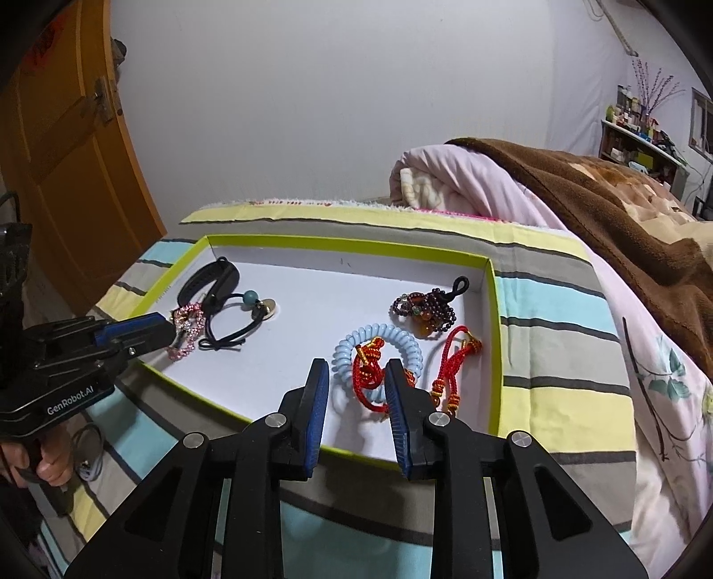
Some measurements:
Operator: How far is the spot at (399,99) from where the picture was taken, in centimeters? Roughly is fine.
Robot: The camera is 95 centimeters from the spot at (399,99).
Operator: Which is closer: the spot at (181,354), the spot at (310,503)?
Robot: The nearer one is the spot at (310,503).
Operator: Say the depth of the spot at (348,502). (in centimeters) Roughly is fine.
Robot: Its depth is about 11 centimeters.
